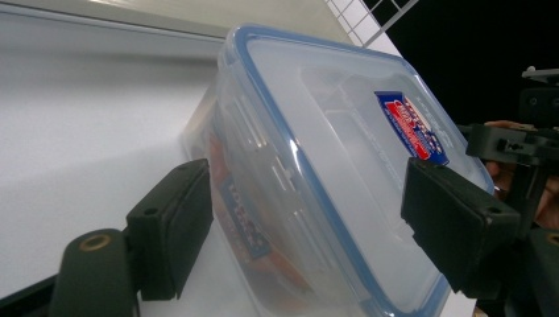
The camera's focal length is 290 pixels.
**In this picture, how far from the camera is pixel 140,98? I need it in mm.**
145mm

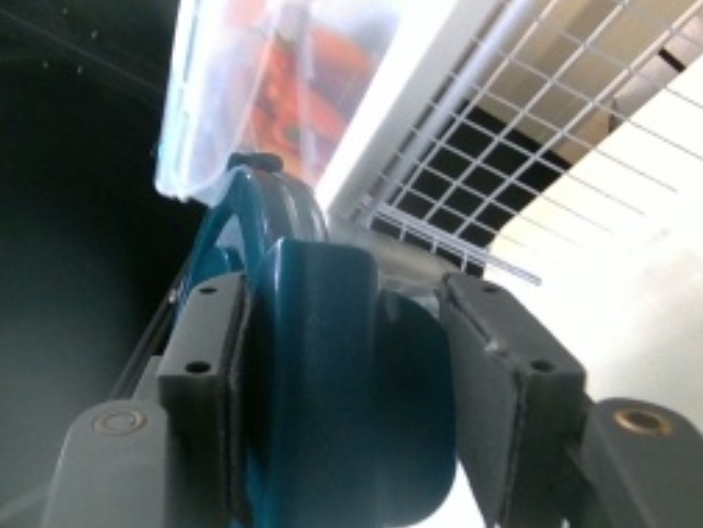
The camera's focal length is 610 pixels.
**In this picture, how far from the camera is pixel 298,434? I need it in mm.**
85mm

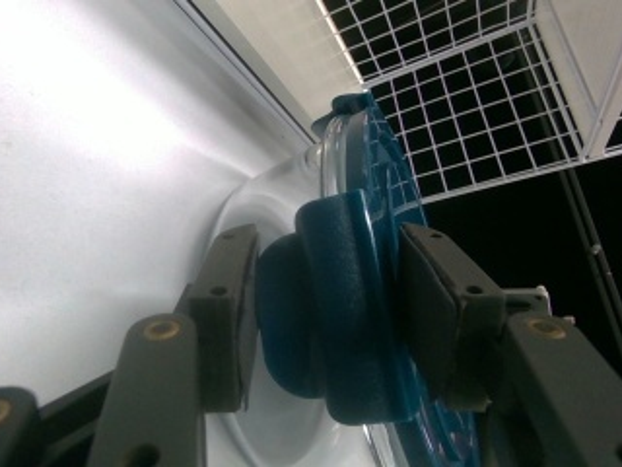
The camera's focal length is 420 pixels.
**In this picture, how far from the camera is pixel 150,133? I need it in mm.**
138mm

